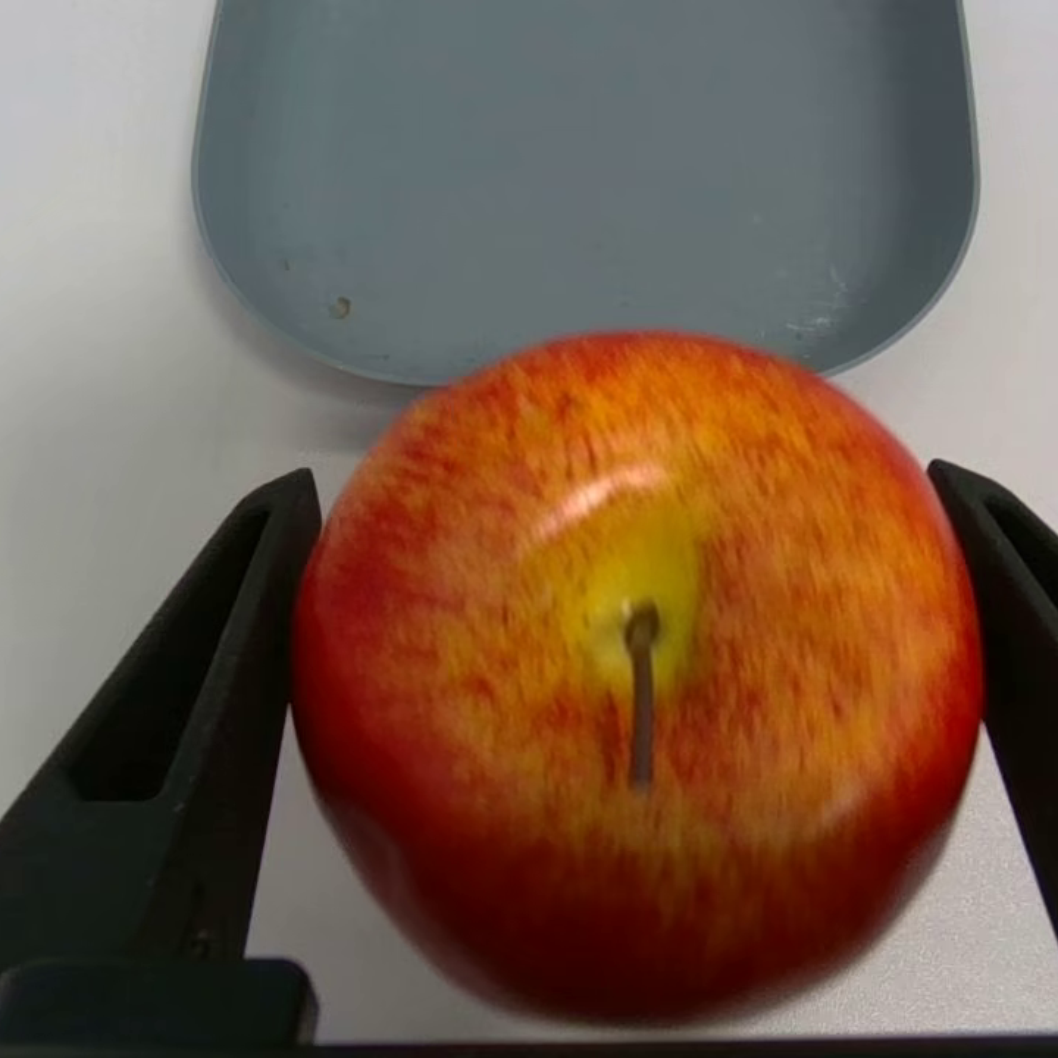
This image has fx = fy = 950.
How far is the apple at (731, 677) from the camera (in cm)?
8.9
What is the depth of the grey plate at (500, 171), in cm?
16.9
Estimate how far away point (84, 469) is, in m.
0.17
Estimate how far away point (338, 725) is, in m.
0.09
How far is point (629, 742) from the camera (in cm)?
7.9
